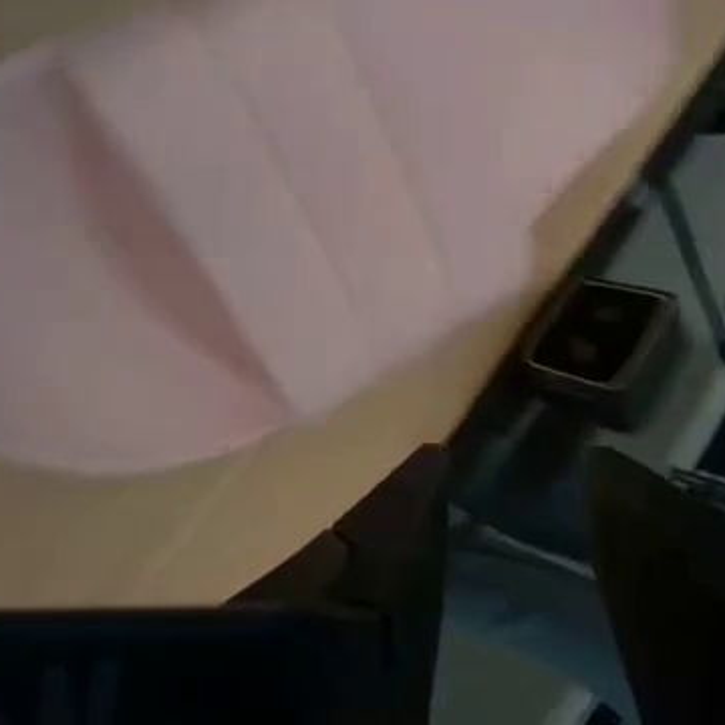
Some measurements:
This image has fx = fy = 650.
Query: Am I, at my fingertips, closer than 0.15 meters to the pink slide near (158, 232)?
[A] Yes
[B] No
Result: A
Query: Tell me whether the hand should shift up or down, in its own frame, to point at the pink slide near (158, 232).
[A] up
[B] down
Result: A
